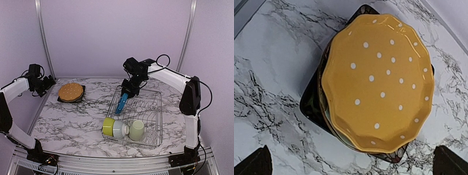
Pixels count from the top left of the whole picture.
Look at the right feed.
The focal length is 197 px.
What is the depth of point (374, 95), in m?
0.26
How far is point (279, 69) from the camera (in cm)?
24.5
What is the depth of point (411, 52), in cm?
30.8
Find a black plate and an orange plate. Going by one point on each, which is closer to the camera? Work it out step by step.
Black plate: pixel (312, 101), depth ≈ 23.9 cm
Orange plate: pixel (378, 81), depth ≈ 27.0 cm
Compare the depths: 23.9 < 27.0
Closer to the camera: black plate
